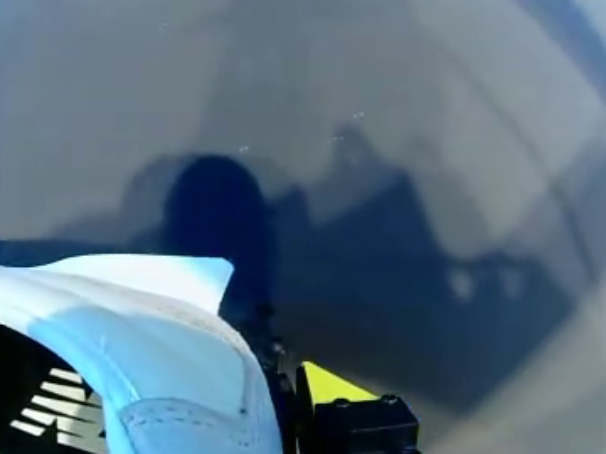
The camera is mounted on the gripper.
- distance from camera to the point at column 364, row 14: 18.4cm.
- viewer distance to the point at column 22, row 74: 14.6cm.
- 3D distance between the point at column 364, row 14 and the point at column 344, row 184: 10.7cm.
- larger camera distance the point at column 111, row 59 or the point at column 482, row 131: The point at column 482, row 131.
